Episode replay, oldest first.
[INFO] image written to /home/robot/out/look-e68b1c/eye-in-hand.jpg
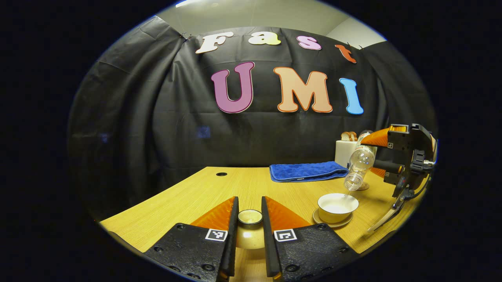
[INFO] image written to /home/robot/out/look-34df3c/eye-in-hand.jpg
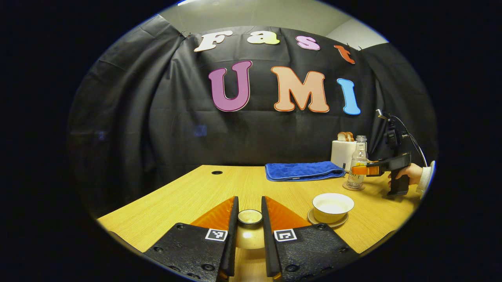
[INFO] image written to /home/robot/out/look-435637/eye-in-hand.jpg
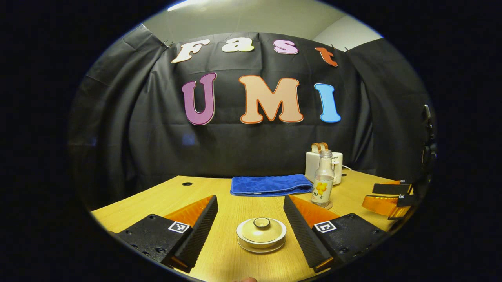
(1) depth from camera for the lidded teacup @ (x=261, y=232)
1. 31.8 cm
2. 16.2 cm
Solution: 2. 16.2 cm
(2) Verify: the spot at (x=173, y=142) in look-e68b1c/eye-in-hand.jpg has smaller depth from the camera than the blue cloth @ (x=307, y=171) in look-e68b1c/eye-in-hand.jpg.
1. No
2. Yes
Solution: 1. No
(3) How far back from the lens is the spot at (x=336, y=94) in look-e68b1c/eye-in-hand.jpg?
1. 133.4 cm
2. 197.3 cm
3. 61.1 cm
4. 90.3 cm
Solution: 3. 61.1 cm
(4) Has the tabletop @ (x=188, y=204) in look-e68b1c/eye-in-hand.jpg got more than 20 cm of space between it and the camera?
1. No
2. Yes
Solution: 2. Yes
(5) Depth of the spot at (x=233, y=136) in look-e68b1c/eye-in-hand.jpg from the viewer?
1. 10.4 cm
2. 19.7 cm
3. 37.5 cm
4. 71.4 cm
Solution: 4. 71.4 cm
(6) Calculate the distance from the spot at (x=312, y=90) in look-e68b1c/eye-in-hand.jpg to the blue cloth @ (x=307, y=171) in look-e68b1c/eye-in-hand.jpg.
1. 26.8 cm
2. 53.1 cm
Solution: 2. 53.1 cm
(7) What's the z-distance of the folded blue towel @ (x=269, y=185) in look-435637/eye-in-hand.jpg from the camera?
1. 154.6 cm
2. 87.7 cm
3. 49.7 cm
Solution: 3. 49.7 cm
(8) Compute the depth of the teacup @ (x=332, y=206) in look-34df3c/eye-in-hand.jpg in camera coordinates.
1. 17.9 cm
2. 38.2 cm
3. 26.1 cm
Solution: 1. 17.9 cm
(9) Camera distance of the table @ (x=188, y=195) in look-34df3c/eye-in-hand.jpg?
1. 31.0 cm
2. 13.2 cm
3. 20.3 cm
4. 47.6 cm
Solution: 1. 31.0 cm
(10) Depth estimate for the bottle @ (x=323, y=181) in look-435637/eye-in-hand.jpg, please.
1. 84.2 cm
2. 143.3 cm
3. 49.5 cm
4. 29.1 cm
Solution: 4. 29.1 cm
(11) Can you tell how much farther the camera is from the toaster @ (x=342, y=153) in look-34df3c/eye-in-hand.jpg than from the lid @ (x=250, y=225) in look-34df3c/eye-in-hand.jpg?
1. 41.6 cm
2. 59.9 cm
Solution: 1. 41.6 cm
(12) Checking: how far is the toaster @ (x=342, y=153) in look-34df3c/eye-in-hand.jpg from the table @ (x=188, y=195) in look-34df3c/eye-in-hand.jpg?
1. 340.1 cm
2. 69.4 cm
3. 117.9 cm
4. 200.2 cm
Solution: 2. 69.4 cm
